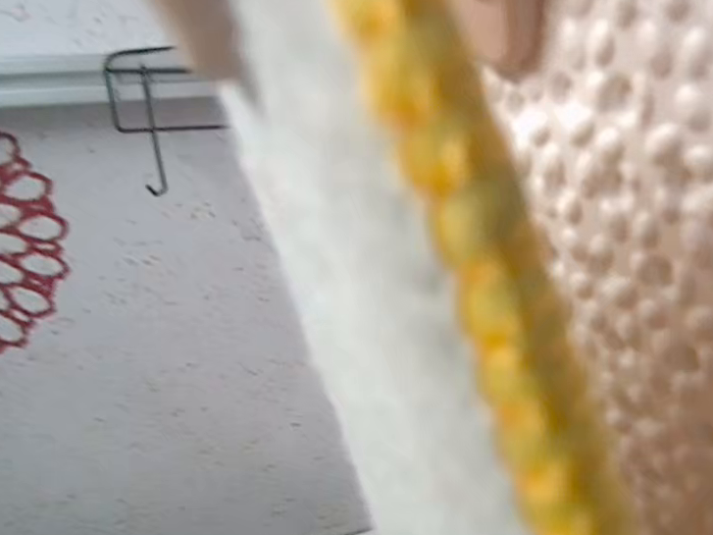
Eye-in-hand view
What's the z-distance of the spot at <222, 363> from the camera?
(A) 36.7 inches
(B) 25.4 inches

B

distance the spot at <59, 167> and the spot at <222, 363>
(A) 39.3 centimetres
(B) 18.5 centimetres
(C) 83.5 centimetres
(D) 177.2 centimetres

B

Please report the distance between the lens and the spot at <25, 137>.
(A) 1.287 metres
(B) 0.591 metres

B

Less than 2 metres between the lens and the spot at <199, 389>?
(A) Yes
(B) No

A

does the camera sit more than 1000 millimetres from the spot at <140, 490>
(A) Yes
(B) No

B

